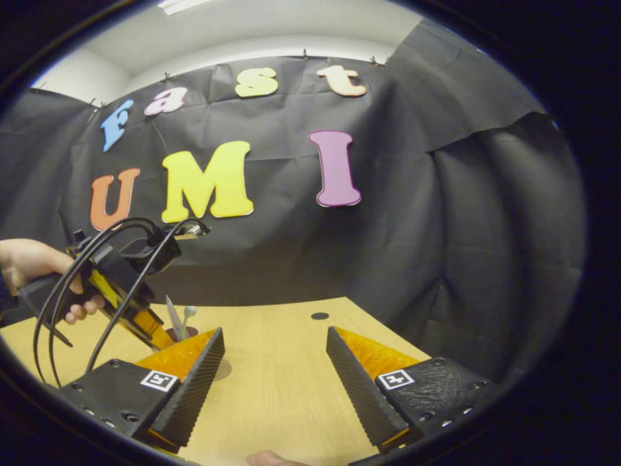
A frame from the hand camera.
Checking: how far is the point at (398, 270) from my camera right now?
72.5 cm
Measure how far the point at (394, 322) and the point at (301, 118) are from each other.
99.7 cm
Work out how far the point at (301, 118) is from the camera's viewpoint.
69.9 cm
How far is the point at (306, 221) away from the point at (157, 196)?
58.5 cm
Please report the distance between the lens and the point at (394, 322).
73.8 cm
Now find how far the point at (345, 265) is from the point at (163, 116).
109.3 cm
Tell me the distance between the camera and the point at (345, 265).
73.0 cm
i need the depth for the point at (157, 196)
62.8 cm
